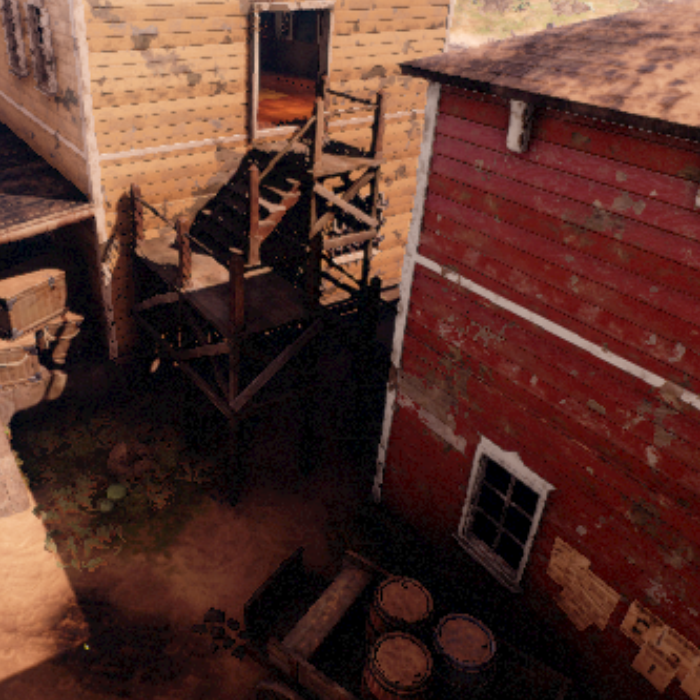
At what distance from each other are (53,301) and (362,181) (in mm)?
6208

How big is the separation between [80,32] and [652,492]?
970cm

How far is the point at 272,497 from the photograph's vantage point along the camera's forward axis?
11.5 m

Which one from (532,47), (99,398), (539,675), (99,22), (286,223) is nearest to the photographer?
(532,47)

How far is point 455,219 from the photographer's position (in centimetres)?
750

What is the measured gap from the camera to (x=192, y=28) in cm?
1082

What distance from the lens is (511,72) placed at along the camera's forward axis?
639cm

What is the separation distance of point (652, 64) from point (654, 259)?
1.61m

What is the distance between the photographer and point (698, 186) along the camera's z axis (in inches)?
218

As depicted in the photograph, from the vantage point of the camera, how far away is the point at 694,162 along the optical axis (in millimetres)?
5504

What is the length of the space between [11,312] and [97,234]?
2.08 m

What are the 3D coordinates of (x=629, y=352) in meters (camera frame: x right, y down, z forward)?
(2.39, 0.00, 6.39)

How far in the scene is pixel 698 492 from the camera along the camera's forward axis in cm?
628

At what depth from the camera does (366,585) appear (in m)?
8.38

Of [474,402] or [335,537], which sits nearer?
[474,402]

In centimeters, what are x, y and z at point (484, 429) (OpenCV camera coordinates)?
(147, 89, 807)

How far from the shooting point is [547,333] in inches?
276

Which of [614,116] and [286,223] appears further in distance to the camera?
[286,223]

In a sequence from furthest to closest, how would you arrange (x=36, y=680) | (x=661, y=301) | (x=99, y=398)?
(x=99, y=398) → (x=36, y=680) → (x=661, y=301)

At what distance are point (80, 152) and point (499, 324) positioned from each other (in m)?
7.79

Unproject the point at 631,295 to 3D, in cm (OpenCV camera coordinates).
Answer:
(235, -49, 620)

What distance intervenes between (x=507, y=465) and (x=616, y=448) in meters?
1.38
